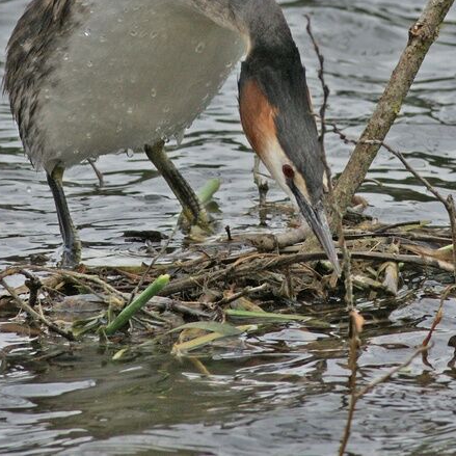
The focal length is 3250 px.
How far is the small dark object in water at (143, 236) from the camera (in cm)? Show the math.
Edge pixels: (122, 235), (163, 235)
Real size ≈ 18.5 cm
Apparent size = 163 - 122 = 41 px
Depth = focal length · real size / apparent size = 3250 · 18.5 / 41 = 1466.5 cm
